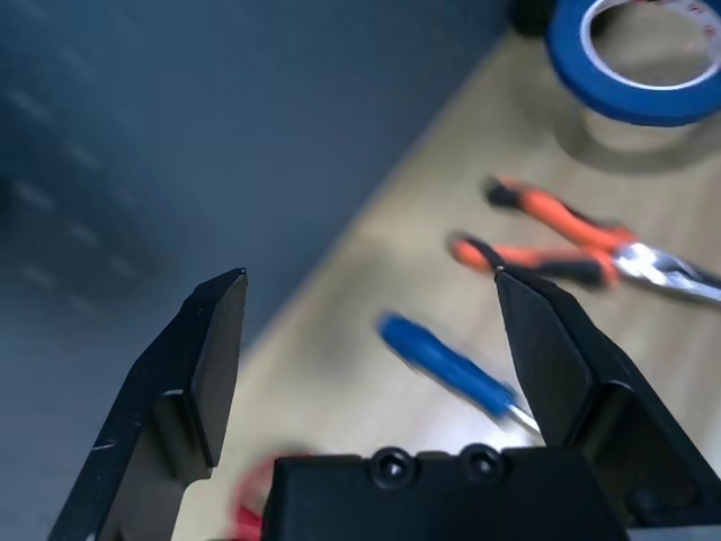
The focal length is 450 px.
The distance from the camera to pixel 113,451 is 67 mm.
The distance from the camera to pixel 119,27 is 160 mm.
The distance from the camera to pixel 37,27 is 143 mm.
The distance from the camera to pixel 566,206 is 291 mm.
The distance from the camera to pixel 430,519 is 55 mm.
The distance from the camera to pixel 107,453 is 67 mm.
